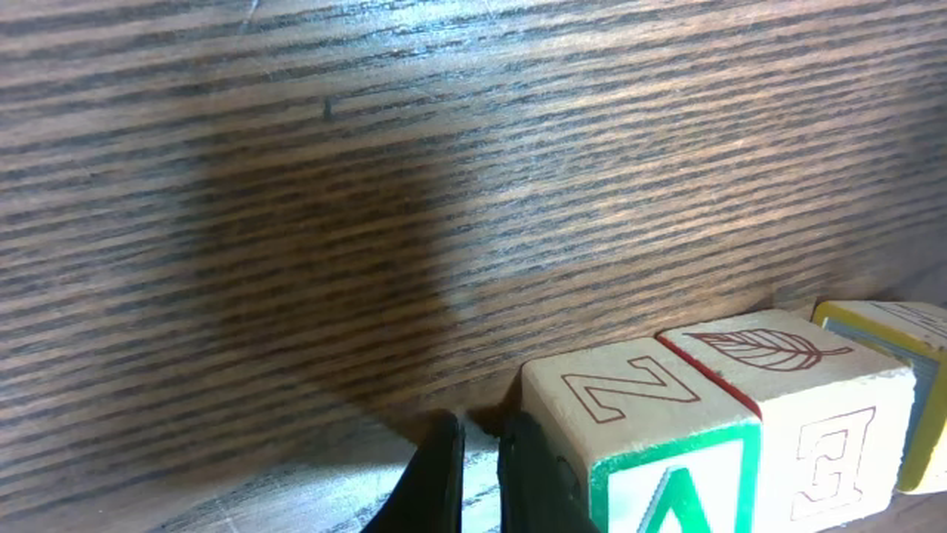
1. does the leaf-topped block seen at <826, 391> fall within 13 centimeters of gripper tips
yes
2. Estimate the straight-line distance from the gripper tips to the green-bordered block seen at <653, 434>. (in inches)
1.5
